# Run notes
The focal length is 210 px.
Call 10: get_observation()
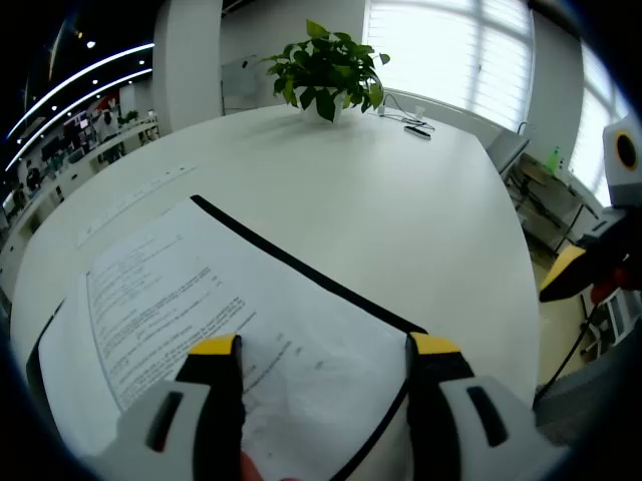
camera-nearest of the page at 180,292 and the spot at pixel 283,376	The spot at pixel 283,376.
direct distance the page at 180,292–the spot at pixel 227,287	4.2 centimeters.
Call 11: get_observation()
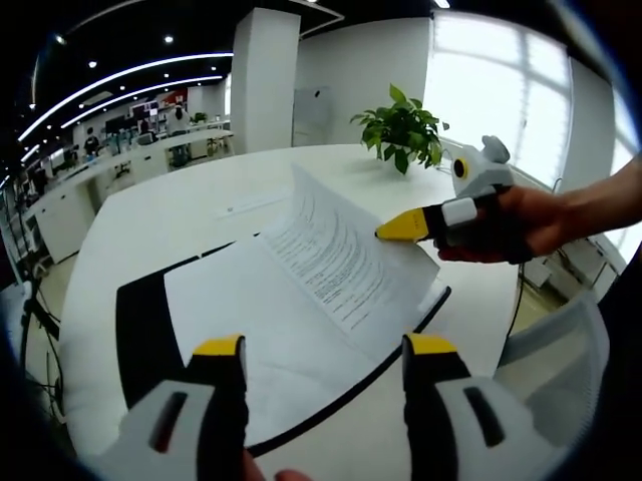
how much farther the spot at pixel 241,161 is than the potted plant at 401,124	13.5 centimeters.
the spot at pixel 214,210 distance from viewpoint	46.8 centimeters.
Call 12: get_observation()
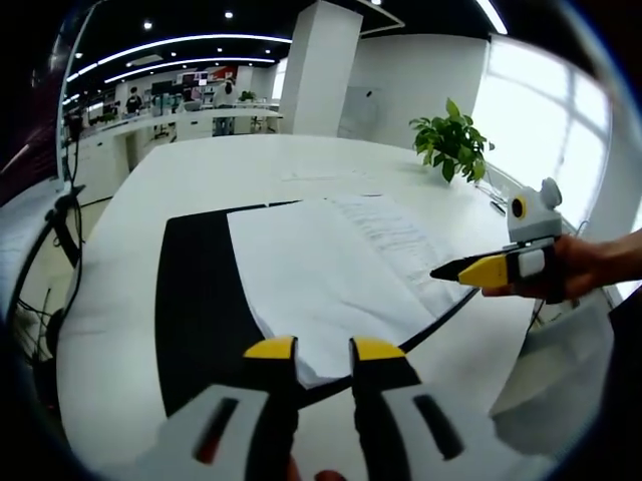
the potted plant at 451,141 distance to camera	69.5 centimeters.
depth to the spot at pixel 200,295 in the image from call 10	13.7 centimeters.
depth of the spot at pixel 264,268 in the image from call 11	31.4 centimeters.
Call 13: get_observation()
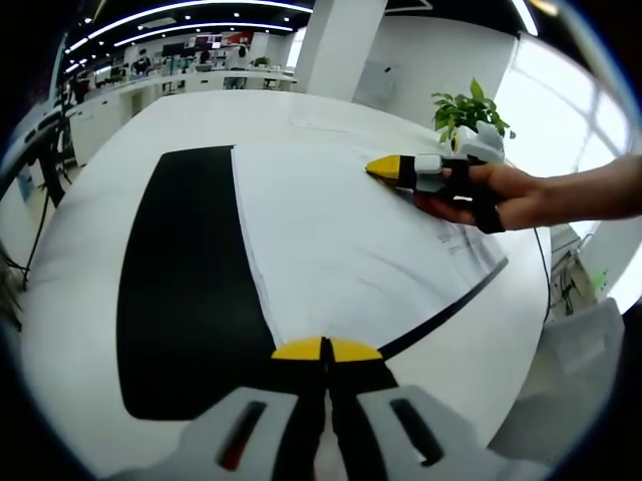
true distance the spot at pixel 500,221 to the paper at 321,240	20.0 centimeters.
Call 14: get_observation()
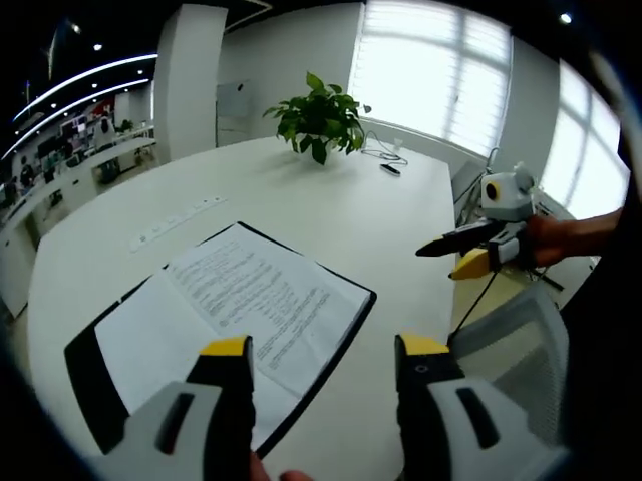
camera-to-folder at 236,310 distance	25.4 centimeters.
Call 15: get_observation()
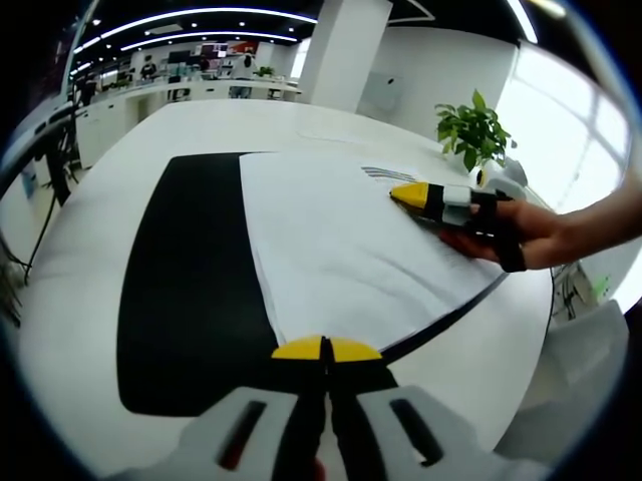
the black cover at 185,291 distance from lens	12.0 centimeters.
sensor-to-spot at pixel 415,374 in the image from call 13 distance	11.7 centimeters.
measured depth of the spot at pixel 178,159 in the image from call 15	24.2 centimeters.
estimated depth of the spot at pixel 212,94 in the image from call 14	205.2 centimeters.
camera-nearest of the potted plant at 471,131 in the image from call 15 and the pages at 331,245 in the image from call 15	The pages.
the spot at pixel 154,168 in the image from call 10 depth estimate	36.1 centimeters.
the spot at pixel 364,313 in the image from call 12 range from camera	21.7 centimeters.
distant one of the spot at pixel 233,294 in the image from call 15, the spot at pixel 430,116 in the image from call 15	The spot at pixel 430,116 in the image from call 15.
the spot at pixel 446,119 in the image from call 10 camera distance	153.5 centimeters.
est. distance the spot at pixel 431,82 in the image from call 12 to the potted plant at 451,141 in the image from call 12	224.2 centimeters.
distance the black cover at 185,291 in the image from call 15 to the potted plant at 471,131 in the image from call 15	97.3 centimeters.
